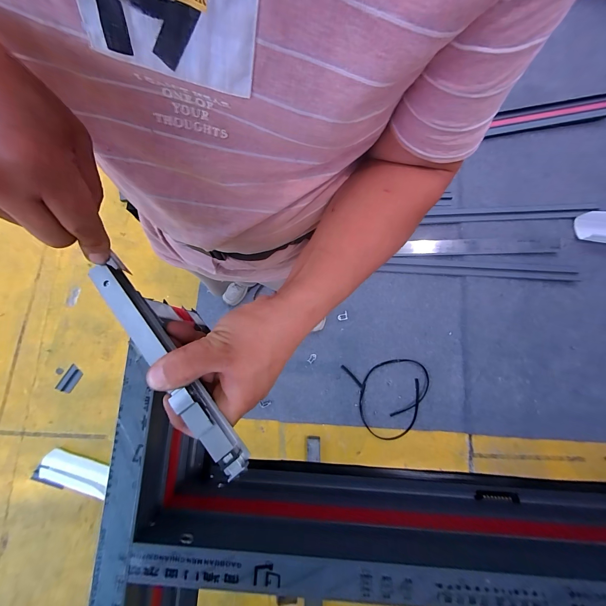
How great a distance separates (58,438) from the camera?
122.3cm

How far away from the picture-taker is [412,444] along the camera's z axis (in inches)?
47.87

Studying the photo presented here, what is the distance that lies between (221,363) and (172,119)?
0.618 feet

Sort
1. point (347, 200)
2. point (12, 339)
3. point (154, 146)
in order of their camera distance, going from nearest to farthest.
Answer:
point (154, 146), point (347, 200), point (12, 339)

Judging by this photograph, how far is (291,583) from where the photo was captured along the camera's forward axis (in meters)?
0.192

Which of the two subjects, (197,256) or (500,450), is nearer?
(197,256)

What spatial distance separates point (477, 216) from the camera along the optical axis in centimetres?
134.0

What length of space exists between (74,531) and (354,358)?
1442mm

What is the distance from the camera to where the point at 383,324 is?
4.337 feet

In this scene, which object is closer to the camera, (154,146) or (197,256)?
(154,146)

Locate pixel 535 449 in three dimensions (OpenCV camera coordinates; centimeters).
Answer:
(101.6, 63.8, 118.3)

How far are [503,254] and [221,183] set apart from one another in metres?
1.538

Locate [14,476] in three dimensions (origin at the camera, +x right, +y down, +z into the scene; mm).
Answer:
(-1257, 759, 1183)

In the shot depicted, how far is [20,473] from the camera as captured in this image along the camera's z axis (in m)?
1.186

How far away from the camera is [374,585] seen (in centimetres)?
19.0

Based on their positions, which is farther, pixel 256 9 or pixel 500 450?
pixel 500 450

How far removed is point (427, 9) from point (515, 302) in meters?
1.469

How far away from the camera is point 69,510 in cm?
115.7

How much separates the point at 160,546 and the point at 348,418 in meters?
1.134

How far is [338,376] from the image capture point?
1247mm

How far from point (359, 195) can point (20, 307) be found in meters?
1.847

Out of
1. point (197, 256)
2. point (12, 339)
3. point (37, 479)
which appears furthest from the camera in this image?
point (12, 339)

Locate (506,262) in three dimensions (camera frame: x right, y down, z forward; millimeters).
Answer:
(1012, -203, 1349)
